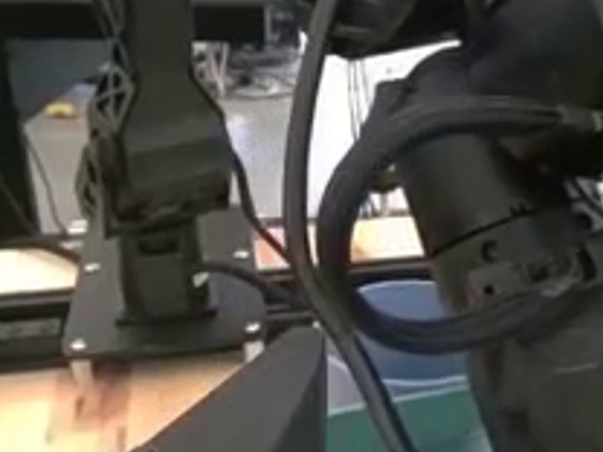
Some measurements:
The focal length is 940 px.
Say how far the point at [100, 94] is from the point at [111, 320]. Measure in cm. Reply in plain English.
Estimated: 14.5 cm.
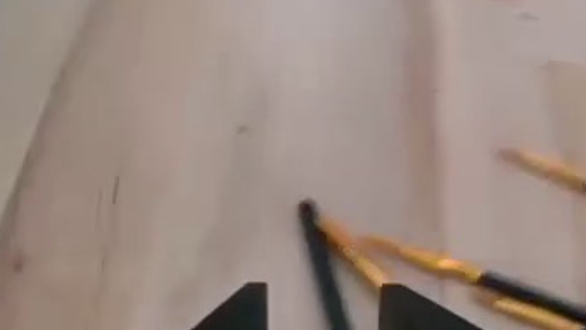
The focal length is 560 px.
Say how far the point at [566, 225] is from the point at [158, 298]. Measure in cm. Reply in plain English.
Estimated: 13.9 cm.
